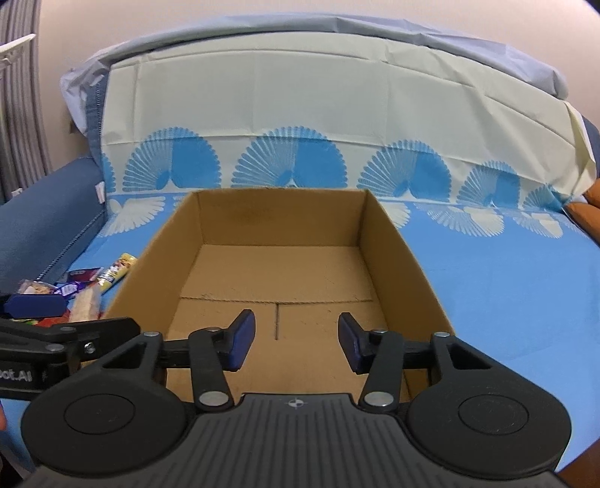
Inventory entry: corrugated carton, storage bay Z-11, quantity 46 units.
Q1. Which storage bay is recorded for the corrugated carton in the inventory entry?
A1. Z-11

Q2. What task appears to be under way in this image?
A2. Apparently packing small items into a box

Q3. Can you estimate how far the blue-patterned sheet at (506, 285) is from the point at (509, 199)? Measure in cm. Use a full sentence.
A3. Taking depth into account, the point at (509, 199) and the blue-patterned sheet at (506, 285) are 45.9 centimetres apart.

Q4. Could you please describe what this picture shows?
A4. A black two-fingered gripper is positioned before an open, empty cardboard box on a sofa draped with a blue and cream shell-patterned cloth, with small colourful packets and another black device at the left.

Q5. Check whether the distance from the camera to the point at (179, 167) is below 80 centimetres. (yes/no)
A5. yes

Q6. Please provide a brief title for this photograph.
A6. Robotic gripper facing an empty carton

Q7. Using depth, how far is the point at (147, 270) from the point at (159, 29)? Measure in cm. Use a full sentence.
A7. The point at (159, 29) lies at a distance from the point at (147, 270) of about 79.6 centimetres.

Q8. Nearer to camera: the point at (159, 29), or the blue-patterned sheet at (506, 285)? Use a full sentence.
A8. Comparing how far the point at (159, 29) and the blue-patterned sheet at (506, 285) are from the camera, the nearer is the blue-patterned sheet at (506, 285).

